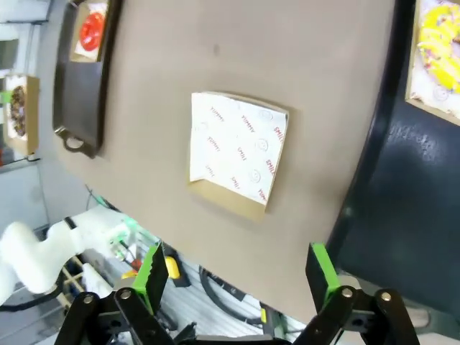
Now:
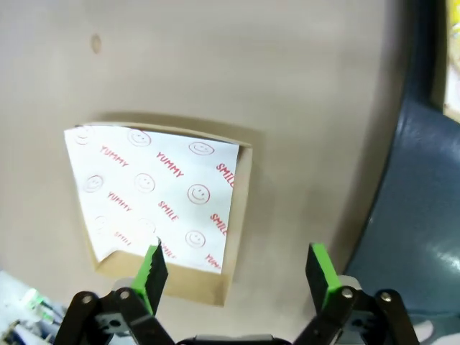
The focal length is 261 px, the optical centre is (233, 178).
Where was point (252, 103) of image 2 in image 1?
[299, 94]
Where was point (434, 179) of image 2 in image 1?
[421, 161]
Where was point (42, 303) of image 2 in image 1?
[120, 242]
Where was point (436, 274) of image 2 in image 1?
[431, 256]
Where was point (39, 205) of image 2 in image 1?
[158, 145]
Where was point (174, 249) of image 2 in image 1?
[240, 182]
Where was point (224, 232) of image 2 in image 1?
[272, 173]
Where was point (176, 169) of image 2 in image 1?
[251, 127]
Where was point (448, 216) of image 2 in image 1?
[437, 198]
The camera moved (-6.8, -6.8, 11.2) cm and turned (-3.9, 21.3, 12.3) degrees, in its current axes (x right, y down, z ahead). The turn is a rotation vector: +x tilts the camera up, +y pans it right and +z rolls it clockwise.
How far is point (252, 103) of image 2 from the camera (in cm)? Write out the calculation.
In image 1: (299, 94)
Lens distortion: small
Without the rotation = (299, 94) rotated by (3.9, -21.3, -12.3) degrees = (180, 73)
Shift in x = 180 - 252 = -72 px
Pixels from centre = 180 - 233 = -53 px
Depth = (focal length · move right - pixels from centre · move ahead) / shift = (261 · (-6.8) - (-53) · 11.2) / (-72) = (-1774.8 - (-593.6)) / (-72) = -1181.2 / (-72) = 16.4 cm
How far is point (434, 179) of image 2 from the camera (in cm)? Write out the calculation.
In image 1: (421, 161)
Lens distortion: too large to triangulate
Estimated depth ≈ 16.7 cm
